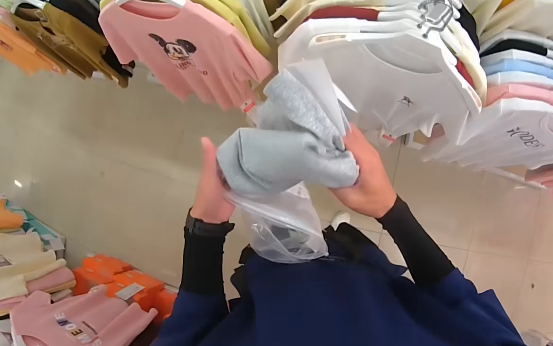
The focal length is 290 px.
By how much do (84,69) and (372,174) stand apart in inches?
51.62

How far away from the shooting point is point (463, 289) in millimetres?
353

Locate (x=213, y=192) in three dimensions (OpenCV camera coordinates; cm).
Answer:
(-8.1, 2.5, 36.5)

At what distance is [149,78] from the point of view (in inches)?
64.69

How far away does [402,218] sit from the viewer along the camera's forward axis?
0.38 metres

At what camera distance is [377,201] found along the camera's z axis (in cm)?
34.5

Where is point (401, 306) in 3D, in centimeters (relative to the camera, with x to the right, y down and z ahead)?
(15.1, 16.8, 31.2)

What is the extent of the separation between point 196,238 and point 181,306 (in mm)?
145

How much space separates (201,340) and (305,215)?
0.812ft

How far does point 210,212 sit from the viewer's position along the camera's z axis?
0.39 meters

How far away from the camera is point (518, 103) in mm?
456

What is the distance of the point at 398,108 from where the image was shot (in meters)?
0.69

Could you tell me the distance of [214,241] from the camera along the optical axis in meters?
0.41

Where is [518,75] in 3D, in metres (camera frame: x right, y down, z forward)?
(0.548, -0.224, 0.468)

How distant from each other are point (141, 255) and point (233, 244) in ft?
4.57

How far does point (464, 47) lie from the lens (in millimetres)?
449
